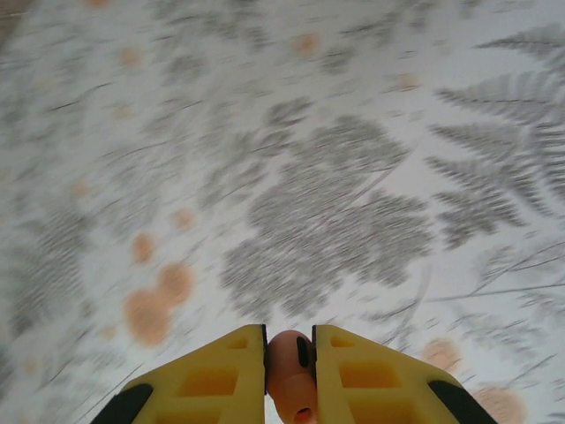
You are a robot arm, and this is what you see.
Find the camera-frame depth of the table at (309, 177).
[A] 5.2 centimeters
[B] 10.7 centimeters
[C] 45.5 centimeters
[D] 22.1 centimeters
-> D
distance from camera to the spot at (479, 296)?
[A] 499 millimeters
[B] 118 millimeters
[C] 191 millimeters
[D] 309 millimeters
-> C
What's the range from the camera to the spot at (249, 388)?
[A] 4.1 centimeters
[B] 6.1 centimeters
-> B
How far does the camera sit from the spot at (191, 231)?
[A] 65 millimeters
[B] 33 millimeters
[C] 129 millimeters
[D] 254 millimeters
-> D
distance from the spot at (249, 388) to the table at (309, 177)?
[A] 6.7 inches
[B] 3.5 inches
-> A
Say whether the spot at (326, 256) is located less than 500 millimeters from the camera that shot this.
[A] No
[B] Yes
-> B
